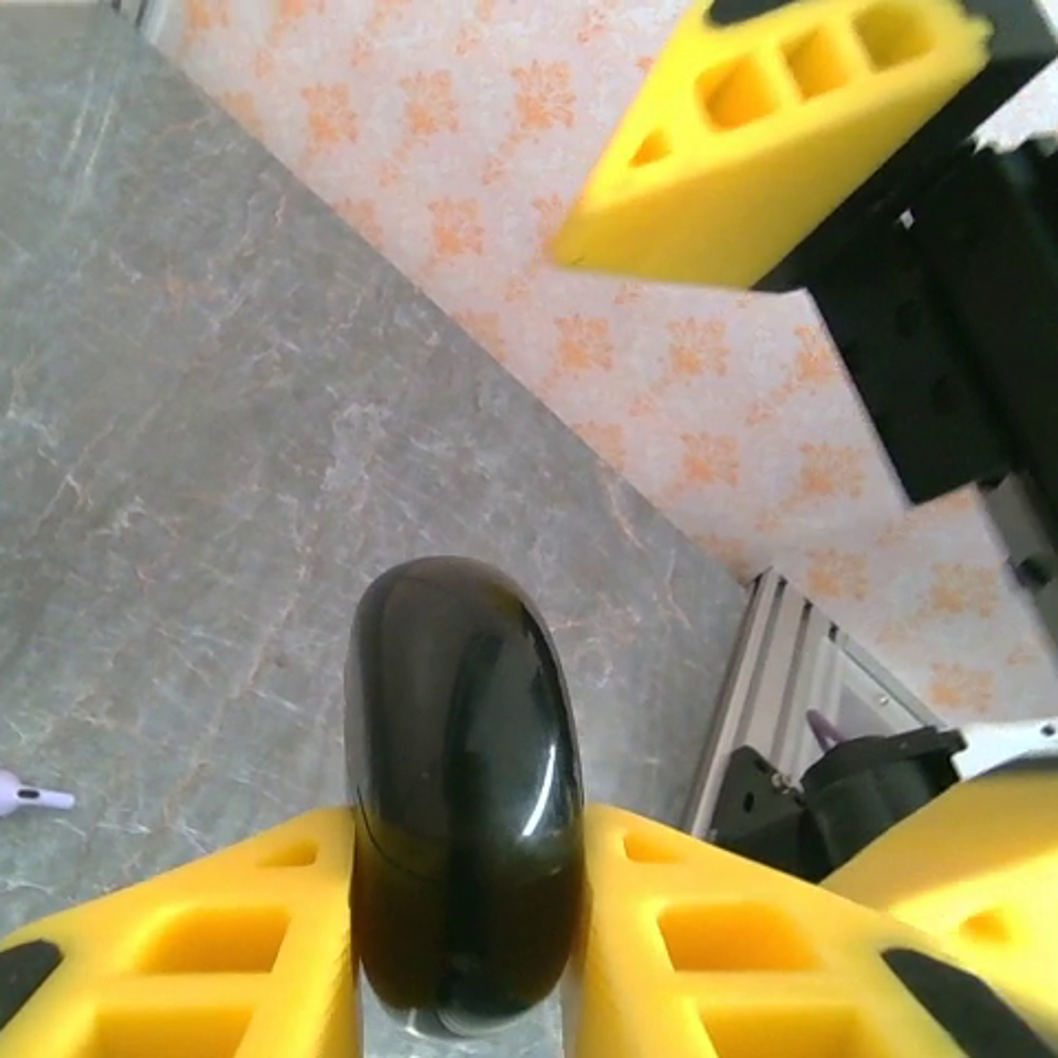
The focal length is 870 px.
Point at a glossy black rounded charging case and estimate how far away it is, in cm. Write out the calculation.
Position in the image: (461, 743)
Opposite edges: (352, 799), (579, 792)
Size in pixels = sqrt((579 - 352)**2 + (799 - 792)**2) = 227 px
Physical size ~ 2.0 cm
Distance from the camera = focal length * physical size / size in pixels = 870 * 2.0 / 227 = 7.7 cm
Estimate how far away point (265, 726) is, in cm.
39.5
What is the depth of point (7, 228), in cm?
48.8
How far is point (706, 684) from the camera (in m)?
0.592
